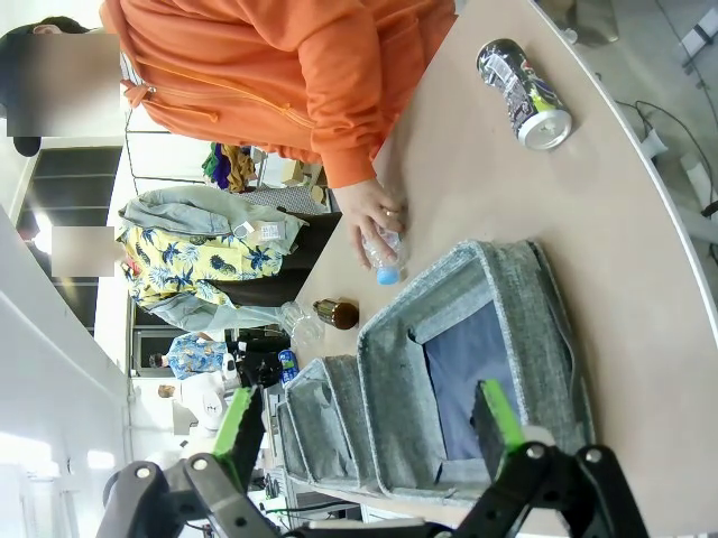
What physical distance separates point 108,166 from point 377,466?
619.0 centimetres

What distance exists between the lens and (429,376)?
519 mm

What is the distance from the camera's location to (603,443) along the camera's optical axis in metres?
0.270

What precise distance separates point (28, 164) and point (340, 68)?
582.6 centimetres

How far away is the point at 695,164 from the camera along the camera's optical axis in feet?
2.701

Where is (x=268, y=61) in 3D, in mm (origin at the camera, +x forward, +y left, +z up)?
(547, 139, 333)

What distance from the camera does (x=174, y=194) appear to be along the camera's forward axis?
4.133 ft

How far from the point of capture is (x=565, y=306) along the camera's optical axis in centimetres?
31.9

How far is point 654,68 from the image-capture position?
88.7cm

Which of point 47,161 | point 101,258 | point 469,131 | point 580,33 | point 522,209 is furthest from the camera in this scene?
point 47,161

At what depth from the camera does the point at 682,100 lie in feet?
2.680

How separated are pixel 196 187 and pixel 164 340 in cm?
566.6

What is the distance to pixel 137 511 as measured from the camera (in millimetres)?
74

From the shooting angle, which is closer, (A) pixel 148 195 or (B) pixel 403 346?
(B) pixel 403 346

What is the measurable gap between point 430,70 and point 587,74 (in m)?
0.281

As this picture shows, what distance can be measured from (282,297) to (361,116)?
3.033 ft

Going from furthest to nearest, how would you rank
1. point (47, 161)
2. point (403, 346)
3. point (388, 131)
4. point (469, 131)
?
point (47, 161) > point (388, 131) > point (403, 346) > point (469, 131)

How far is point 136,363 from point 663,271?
22.696ft

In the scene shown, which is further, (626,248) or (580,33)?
(580,33)

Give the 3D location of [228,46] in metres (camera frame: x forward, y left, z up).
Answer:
(0.509, 0.195, 0.344)

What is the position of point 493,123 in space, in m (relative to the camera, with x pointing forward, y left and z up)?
(0.401, -0.145, 0.168)

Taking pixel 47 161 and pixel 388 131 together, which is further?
pixel 47 161

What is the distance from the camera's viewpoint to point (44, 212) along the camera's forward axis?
4.349m
